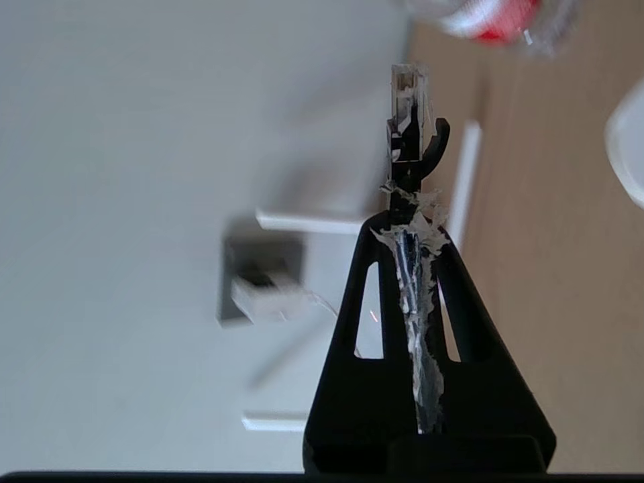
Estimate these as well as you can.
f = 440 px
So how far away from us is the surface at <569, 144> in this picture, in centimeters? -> Roughly 33.8 cm from the viewpoint.
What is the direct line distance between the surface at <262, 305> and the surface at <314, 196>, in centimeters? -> Roughly 12.6 cm in a straight line.
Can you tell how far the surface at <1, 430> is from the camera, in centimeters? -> Looks like 40.1 cm.
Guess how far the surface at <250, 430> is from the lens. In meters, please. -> It's 0.527 m away.
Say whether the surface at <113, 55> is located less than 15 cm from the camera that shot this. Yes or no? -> no
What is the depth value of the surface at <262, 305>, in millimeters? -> It's about 458 mm away.
